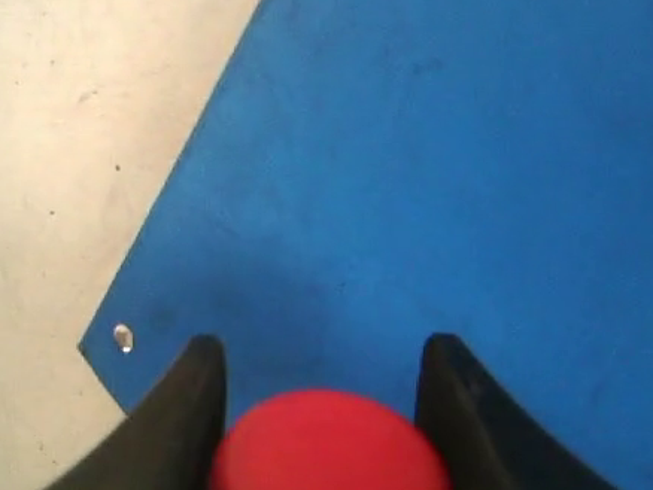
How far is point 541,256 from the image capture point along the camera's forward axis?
141mm

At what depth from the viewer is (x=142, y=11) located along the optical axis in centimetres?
23.0

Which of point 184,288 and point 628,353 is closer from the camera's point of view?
point 628,353

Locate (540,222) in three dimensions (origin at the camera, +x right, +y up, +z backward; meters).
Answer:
(0.041, 0.004, -0.141)

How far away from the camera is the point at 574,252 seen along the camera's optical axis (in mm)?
138

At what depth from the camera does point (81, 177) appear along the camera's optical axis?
0.832 feet

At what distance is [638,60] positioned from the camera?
13.1cm

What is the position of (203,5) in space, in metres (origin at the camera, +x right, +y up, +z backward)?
(-0.036, 0.070, -0.211)

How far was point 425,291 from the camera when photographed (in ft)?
0.499

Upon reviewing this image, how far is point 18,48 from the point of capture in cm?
27.8

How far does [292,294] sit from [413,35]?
0.065 m

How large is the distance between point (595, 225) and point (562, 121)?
2.1cm

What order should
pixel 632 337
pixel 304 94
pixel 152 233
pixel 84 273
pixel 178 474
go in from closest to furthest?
pixel 178 474, pixel 632 337, pixel 304 94, pixel 152 233, pixel 84 273

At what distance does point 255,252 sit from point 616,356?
0.275ft

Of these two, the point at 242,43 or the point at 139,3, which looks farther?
the point at 139,3

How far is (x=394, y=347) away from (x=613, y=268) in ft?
0.154

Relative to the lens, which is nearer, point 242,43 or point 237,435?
point 237,435

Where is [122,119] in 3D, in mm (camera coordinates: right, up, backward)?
(-66, 41, -238)

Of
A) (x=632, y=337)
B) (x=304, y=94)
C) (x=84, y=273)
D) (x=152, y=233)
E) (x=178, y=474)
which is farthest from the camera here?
(x=84, y=273)

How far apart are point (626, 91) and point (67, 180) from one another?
0.193 meters

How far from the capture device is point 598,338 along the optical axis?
13.6cm

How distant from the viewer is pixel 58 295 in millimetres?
264

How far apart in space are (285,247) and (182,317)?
4.1cm
